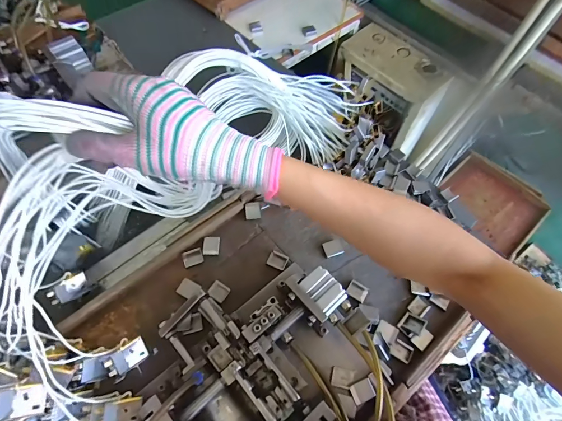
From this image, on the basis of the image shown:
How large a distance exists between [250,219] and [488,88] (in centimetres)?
72.9

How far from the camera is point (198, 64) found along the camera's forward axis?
0.612 meters

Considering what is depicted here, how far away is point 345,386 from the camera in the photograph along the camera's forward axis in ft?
1.516

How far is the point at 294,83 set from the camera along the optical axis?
649 mm

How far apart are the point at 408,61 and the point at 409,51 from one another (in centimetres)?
3.5

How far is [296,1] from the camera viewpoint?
901 mm

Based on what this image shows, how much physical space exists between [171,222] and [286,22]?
0.624 m

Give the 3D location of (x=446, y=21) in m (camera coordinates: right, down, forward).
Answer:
(0.448, -0.510, 0.859)

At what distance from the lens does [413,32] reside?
0.960 metres

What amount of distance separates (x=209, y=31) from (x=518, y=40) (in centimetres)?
77.2

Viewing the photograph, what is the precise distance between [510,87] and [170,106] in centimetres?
89.9

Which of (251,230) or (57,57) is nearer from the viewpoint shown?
(251,230)

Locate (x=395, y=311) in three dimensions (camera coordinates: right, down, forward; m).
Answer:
(0.187, 0.164, 0.521)

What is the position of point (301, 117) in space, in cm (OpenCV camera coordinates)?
(3.6, -16.3, 57.4)

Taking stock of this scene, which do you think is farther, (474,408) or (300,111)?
(474,408)

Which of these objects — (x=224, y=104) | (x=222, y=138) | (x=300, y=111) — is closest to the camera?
(x=222, y=138)

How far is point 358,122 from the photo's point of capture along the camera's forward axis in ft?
1.744

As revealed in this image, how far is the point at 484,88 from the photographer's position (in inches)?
33.10

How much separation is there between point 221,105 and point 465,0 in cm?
71.4

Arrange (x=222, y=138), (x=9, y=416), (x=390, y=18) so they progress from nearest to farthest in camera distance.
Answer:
(x=222, y=138) < (x=9, y=416) < (x=390, y=18)

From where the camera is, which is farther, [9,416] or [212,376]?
[212,376]

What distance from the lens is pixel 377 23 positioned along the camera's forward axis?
3.236 ft

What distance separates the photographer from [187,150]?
0.762ft
